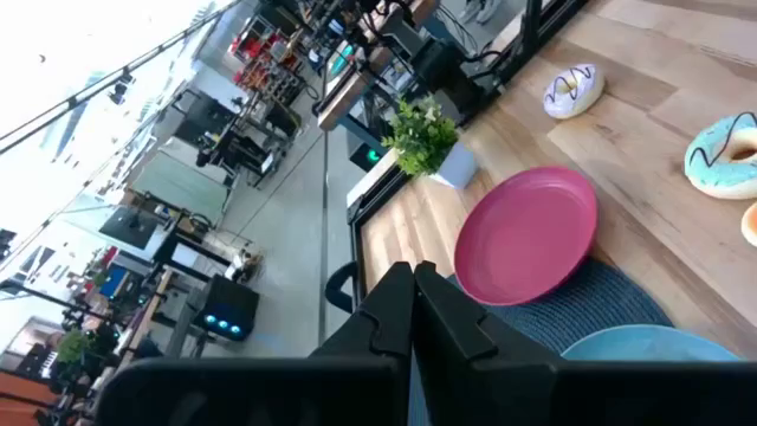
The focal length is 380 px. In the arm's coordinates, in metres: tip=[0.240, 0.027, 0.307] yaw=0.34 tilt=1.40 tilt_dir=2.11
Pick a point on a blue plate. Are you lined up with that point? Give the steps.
Blue plate: at (640, 342)
Where the gripper would land, going straight down: below the image
Gap right in the image ≈ -0.013 m
Gap up in the image ≈ 0.123 m
Image right, in the arm's axes = (cos(yaw), sin(yaw)) = (cos(0.34), sin(0.34)) = (0.943, 0.333)
Image up, in the arm's axes = (-sin(yaw), cos(yaw)) = (-0.333, 0.943)
Move = gap right × image right + gap up × image up = -0.013 × (0.943, 0.333) + 0.123 × (-0.333, 0.943) = (-0.053, 0.112) m
Target = tip + move = (0.240, 0.027) + (-0.053, 0.112) = (0.187, 0.139) m
Distance to move = √((-0.053)² + 0.112²) = 0.124 m
Lined up (within 0.02 m)? 0.124 ≥ 0.02, so no
